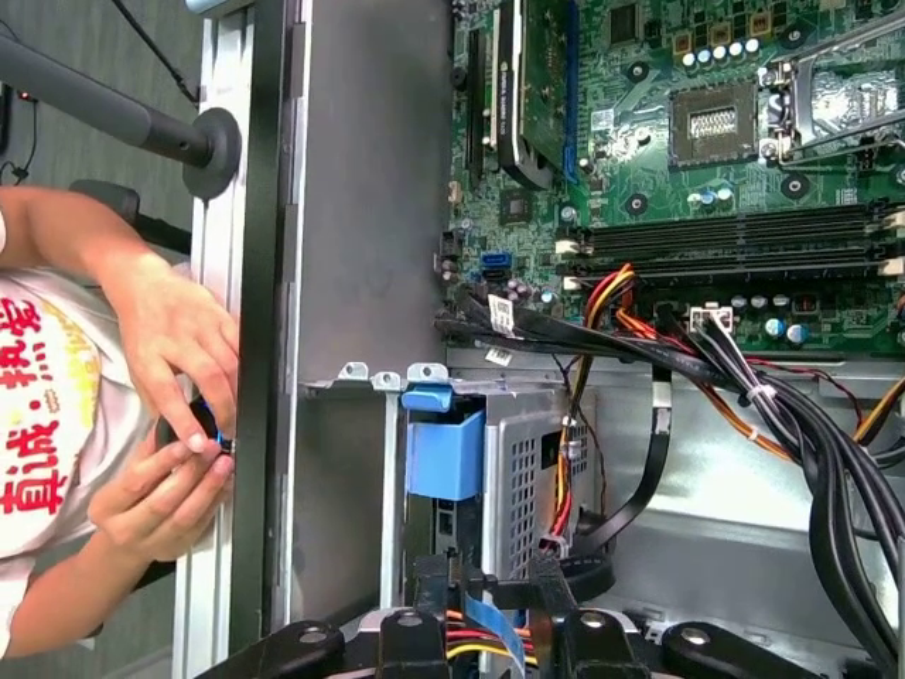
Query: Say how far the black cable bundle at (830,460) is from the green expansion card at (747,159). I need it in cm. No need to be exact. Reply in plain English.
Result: From the black cable bundle at (830,460) to the green expansion card at (747,159) it is 16 centimetres.
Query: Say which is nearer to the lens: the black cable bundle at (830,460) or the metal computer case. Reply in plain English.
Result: When the black cable bundle at (830,460) and the metal computer case are compared by distance to the camera, the closer is the black cable bundle.
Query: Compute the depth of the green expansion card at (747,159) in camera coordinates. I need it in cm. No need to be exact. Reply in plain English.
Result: The range from the camera to the green expansion card at (747,159) is 28 centimetres.
